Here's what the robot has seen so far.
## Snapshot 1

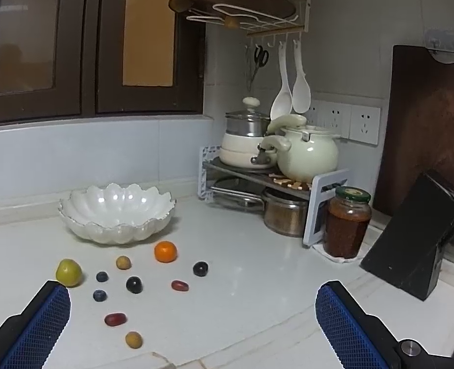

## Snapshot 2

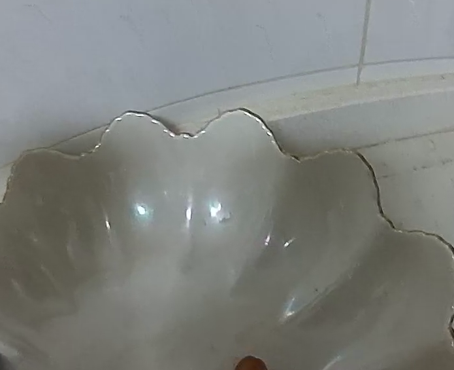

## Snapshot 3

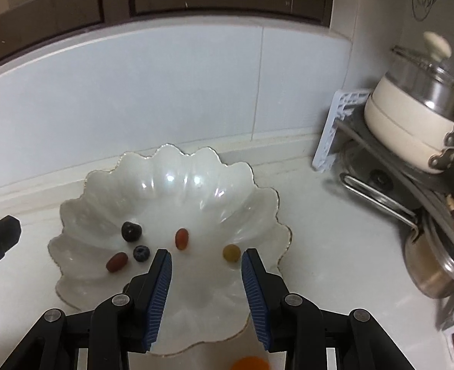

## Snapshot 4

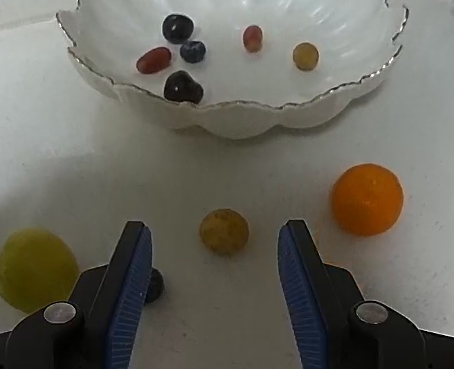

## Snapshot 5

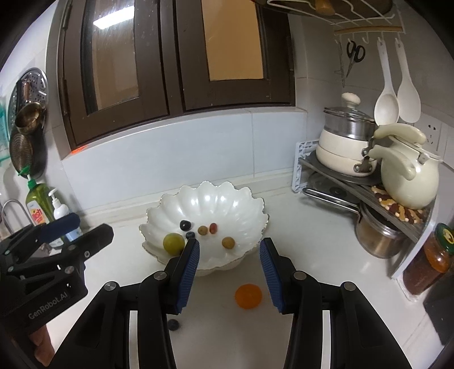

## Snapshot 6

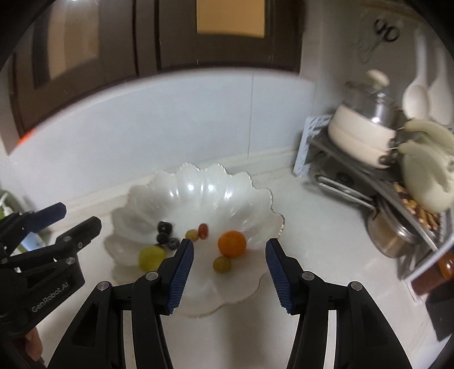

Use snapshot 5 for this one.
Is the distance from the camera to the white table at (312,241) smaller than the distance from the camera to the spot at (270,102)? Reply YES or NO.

YES

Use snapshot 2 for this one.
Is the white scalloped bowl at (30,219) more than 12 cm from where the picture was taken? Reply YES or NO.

YES

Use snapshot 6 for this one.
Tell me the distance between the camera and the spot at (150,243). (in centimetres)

About 28.5 cm

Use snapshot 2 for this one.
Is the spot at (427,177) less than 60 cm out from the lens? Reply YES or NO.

YES

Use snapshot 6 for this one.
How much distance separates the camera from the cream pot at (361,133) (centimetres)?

About 24.1 cm

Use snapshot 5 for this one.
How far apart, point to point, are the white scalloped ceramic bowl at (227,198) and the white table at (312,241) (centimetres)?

About 24.4 cm

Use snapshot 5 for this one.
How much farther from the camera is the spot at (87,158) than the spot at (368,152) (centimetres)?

About 10.1 cm

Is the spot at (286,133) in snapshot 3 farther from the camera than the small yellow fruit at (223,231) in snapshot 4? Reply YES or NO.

YES

